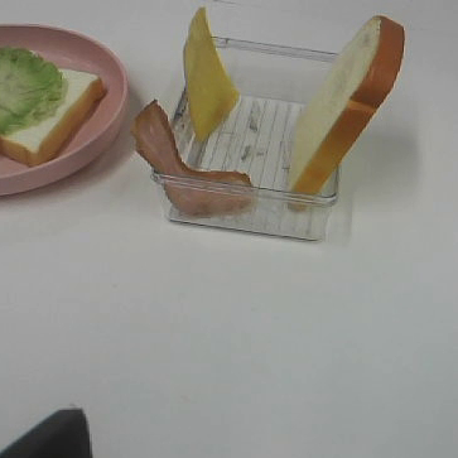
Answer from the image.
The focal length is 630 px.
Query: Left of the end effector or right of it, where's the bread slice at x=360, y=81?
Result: right
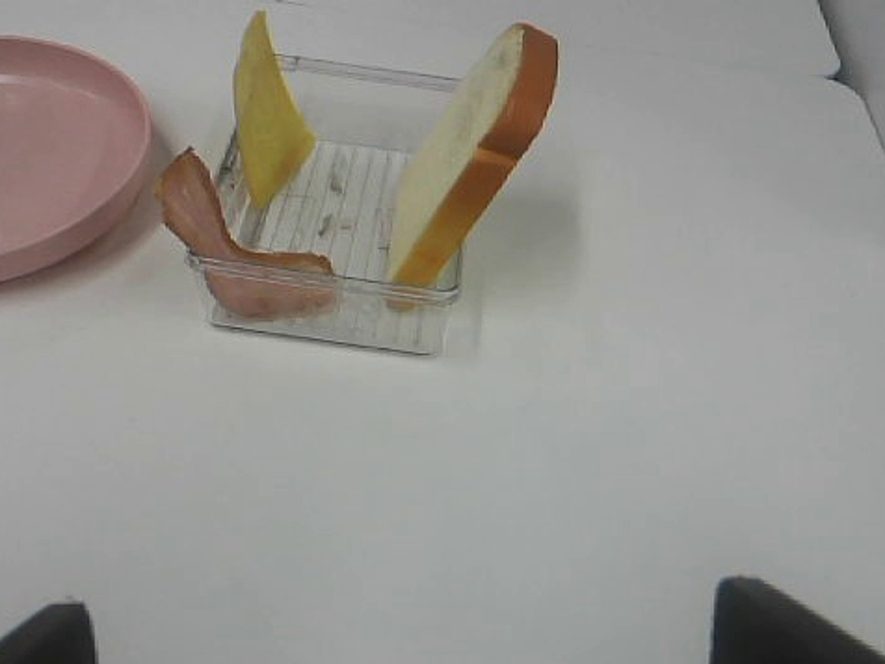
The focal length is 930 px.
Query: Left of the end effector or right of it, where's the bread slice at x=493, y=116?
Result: right
